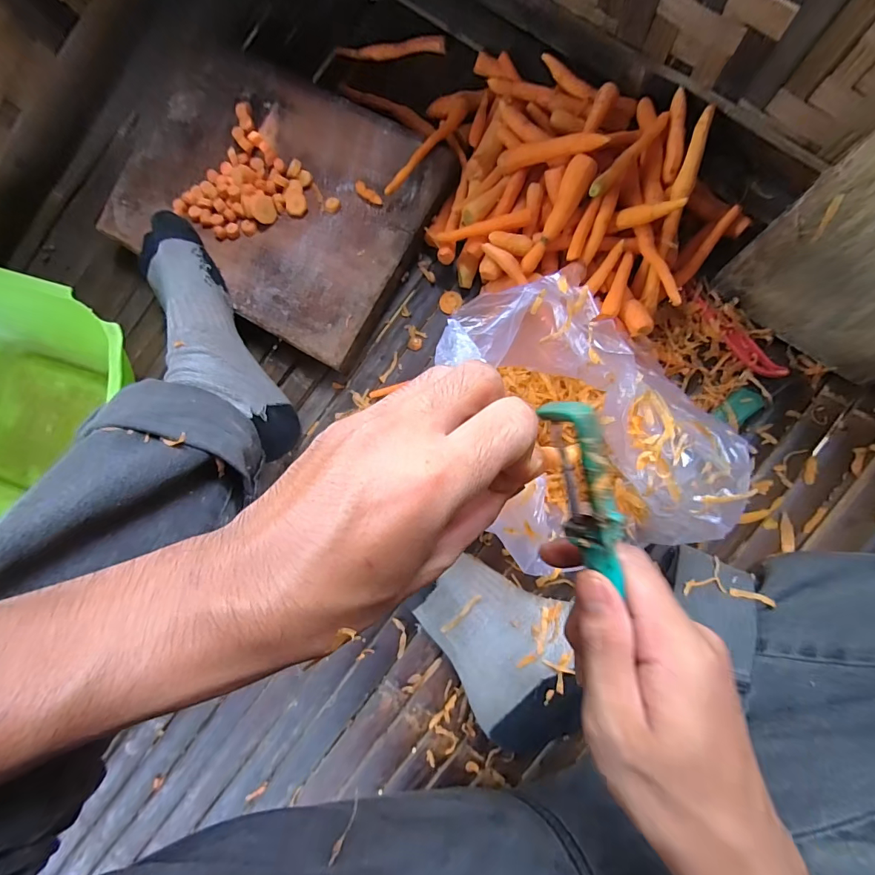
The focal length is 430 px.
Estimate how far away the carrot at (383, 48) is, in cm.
43.4
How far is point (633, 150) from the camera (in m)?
0.342
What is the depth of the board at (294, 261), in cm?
42.0
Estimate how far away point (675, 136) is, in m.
0.347
